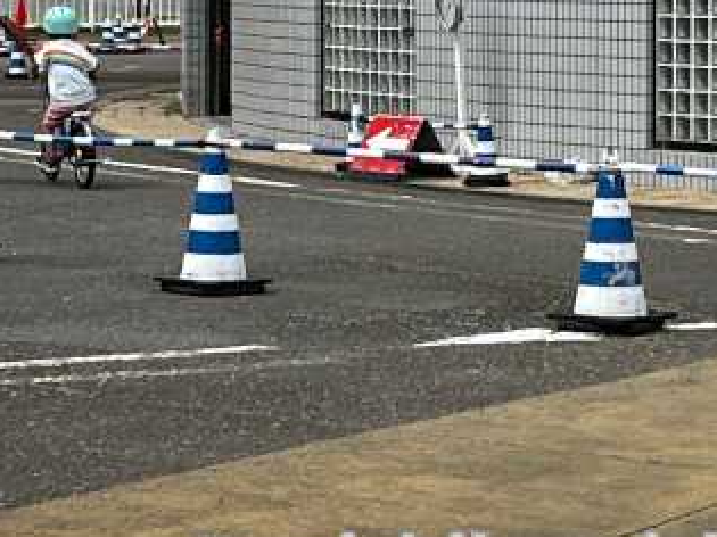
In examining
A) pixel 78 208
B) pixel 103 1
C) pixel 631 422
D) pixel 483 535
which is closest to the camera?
pixel 483 535

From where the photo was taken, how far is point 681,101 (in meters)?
25.5

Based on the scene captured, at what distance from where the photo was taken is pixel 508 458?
11752mm

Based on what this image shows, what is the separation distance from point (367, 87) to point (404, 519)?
61.1 ft

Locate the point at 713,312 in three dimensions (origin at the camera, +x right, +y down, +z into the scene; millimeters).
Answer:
(1843, 229, 16595)

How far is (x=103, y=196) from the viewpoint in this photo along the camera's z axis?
23982 mm

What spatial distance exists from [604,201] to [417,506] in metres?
5.04

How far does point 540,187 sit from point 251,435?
43.8 feet

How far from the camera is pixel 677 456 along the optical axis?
1183 centimetres

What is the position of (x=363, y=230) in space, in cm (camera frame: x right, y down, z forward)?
(3, -25, 2123)

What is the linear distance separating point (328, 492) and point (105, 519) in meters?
0.91

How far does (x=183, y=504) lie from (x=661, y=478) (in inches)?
69.5

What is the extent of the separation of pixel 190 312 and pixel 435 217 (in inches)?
243

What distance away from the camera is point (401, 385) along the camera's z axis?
13748 mm

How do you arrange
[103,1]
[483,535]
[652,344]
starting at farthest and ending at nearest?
[103,1] > [652,344] > [483,535]

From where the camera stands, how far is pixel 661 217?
74.6ft

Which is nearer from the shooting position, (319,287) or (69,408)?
(69,408)

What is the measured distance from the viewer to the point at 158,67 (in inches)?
1903

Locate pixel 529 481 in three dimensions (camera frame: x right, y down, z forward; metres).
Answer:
(0.60, 0.75, 11.26)

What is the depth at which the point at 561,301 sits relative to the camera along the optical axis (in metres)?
17.0

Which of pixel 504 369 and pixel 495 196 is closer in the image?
pixel 504 369

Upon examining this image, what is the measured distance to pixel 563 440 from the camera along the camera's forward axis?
12.2 metres

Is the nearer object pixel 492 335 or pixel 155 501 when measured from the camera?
pixel 155 501
